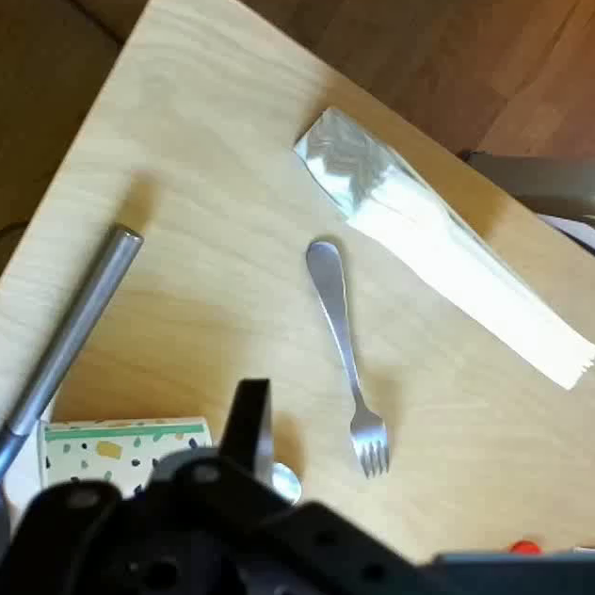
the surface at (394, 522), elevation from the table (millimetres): 0
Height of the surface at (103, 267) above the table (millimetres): 16
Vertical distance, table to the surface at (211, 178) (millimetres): 0
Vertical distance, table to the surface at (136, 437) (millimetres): 55
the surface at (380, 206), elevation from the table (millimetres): 162
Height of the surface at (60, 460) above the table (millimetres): 71
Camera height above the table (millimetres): 465
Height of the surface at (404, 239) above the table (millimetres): 161
